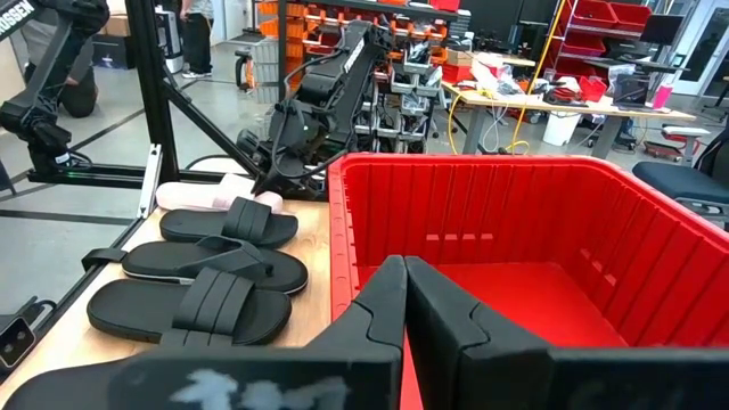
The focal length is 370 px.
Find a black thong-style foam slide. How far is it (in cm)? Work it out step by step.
Location: (161, 261)
Edges: (128, 253), (306, 270)
Size in the image = sqrt((306 - 128)^2 + (270 - 253)^2) = 179 px
True size: about 28.1 cm
Distance = focal length * true size / size in the image = 370 * 28.1 / 179 = 58.1 cm
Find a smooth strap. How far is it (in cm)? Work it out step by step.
Location: (246, 218)
Edges: (225, 215), (265, 225)
Size in the image = sqrt((265 - 225)^2 + (225 - 215)^2) = 41 px
True size: about 7.0 cm
Distance = focal length * true size / size in the image = 370 * 7.0 / 41 = 63.2 cm
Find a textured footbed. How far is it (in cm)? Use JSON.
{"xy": [132, 305], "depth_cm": 47.3}
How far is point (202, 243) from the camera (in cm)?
60.5
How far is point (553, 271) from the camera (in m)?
0.64
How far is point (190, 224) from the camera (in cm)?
64.9
